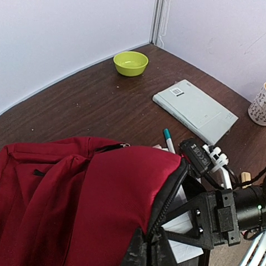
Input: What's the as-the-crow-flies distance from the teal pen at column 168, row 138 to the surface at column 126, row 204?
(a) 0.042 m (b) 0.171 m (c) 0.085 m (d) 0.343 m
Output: d
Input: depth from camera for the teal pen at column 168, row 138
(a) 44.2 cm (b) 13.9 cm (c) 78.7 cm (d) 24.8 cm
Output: a
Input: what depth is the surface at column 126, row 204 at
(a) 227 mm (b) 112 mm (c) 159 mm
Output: b
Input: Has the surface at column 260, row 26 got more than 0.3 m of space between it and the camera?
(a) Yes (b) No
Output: a
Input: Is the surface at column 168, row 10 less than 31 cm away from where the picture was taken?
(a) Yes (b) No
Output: b
